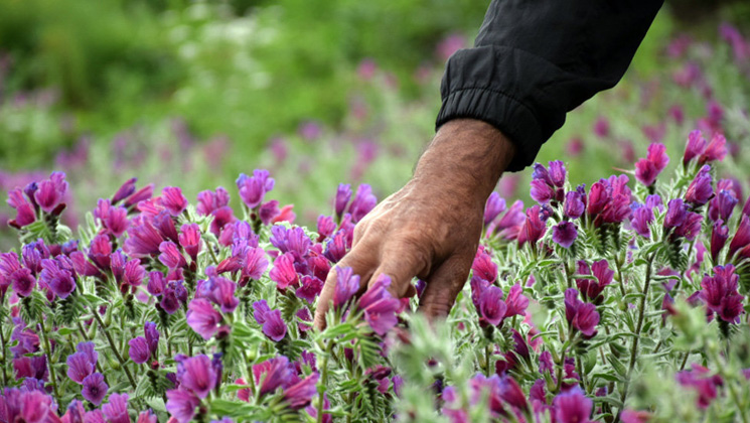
1. Which is further into the scene, the purple flower at pixel (x=380, y=306) or the elasticated cuff?
elasticated cuff
2. How far does the purple flower at pixel (x=380, y=306) extend at its longest, in centimeters? Round it. Leave out the unit.
4
3. Can you estimate how wide the purple flower at pixel (x=380, y=306) actually is, in centimeters? Round it. Leave out the unit.
3
